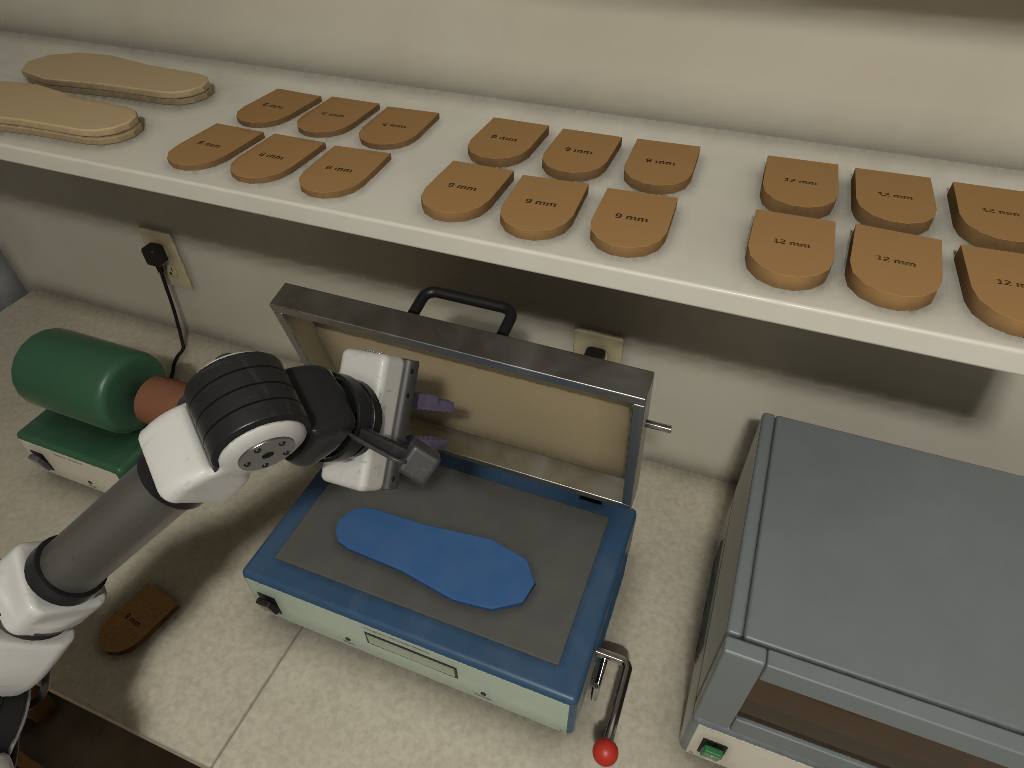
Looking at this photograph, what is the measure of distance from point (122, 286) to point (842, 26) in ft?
4.073

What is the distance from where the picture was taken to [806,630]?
57.0cm

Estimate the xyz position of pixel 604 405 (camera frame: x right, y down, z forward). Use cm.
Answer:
(9.7, 2.2, 69.3)

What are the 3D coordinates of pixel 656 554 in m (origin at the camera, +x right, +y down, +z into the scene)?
(0.198, 0.234, 0.910)

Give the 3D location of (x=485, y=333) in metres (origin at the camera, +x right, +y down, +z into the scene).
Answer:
(-0.026, -0.050, 0.660)

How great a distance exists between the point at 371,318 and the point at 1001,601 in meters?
0.641

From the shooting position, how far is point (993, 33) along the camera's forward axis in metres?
0.544

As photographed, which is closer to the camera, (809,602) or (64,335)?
(809,602)

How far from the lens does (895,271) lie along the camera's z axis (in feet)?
1.527

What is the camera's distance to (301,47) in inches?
31.02

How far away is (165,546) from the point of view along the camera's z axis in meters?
0.929

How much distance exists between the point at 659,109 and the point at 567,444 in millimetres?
380

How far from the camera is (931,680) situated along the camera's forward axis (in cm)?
53.8

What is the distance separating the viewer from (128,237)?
3.791 feet

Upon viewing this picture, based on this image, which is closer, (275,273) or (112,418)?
(112,418)

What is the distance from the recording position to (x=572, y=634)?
2.381 ft

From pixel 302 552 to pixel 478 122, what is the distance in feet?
1.750

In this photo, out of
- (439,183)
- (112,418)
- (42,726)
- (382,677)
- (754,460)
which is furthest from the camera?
(42,726)

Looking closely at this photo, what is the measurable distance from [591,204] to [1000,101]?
0.365m

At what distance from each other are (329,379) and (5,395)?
3.267 ft

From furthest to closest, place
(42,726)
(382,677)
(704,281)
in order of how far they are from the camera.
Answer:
(42,726), (382,677), (704,281)

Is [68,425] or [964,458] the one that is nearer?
[964,458]

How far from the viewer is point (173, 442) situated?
1.432 ft
